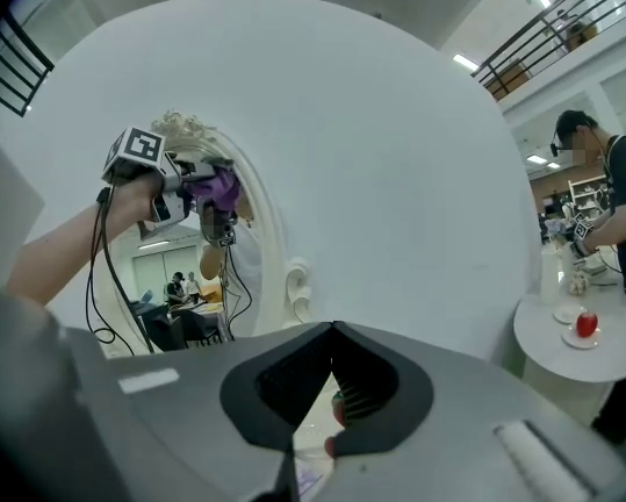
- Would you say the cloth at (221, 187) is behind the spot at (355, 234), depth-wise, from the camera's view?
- no
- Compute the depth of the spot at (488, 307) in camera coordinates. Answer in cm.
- 47.4 centimetres
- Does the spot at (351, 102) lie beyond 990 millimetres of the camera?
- no
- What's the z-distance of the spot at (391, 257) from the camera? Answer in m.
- 0.407 metres
